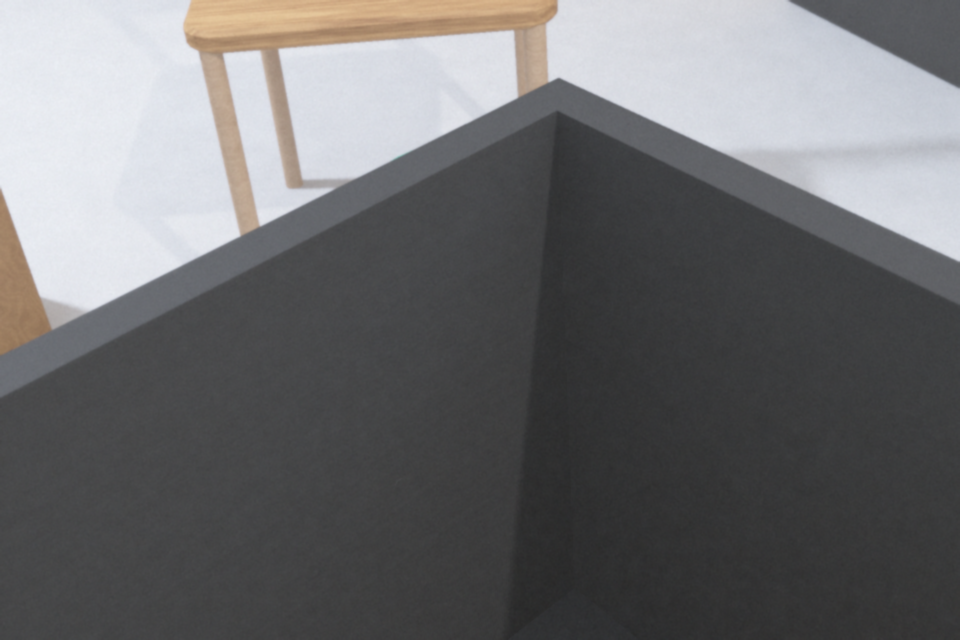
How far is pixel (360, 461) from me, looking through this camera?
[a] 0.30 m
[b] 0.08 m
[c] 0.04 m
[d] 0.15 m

a

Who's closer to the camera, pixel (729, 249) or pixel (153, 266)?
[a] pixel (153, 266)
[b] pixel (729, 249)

b

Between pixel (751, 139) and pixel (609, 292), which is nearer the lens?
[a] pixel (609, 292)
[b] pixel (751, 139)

a

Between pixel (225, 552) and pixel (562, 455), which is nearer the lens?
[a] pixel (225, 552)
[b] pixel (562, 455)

a

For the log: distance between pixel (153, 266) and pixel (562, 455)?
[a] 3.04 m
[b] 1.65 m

b

